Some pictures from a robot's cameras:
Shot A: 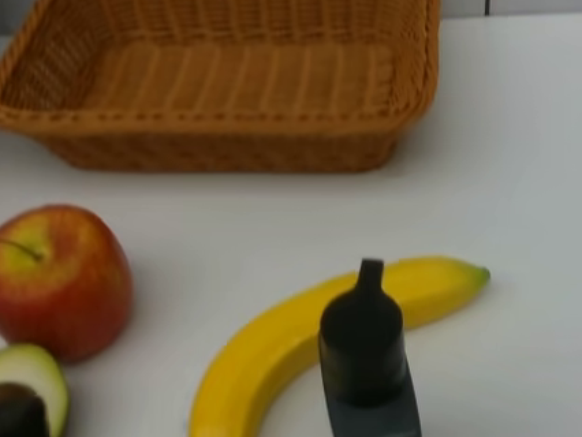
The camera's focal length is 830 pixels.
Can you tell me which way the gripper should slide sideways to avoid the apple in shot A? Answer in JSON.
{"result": "right"}
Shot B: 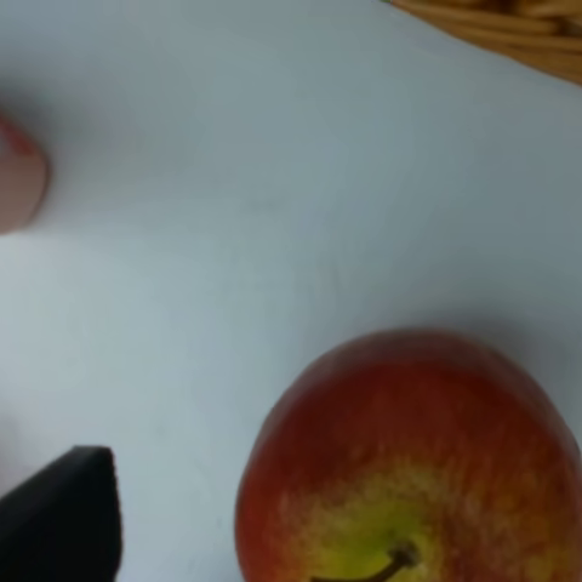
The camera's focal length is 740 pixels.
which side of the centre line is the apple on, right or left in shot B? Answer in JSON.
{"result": "right"}
